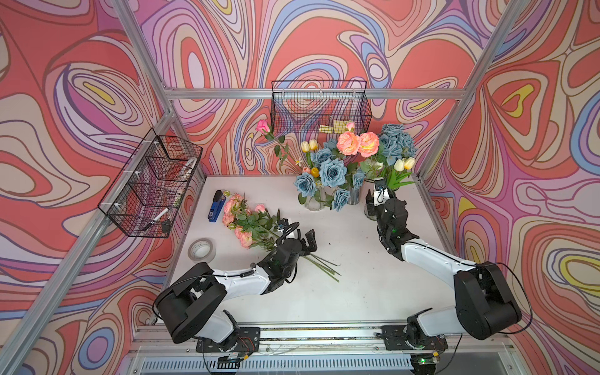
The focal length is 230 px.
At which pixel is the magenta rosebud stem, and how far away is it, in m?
(262, 125), 0.834 m
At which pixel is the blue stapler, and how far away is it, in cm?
(219, 199), 108.2 cm
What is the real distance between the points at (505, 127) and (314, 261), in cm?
80.6
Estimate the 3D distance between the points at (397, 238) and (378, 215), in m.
0.105
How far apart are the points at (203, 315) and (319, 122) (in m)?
0.873
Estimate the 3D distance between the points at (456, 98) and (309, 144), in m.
0.621
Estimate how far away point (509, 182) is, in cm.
73.7
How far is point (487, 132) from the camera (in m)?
0.824
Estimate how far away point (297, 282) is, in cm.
87.7
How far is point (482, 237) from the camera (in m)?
0.845
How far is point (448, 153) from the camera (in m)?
1.055
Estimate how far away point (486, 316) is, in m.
0.433
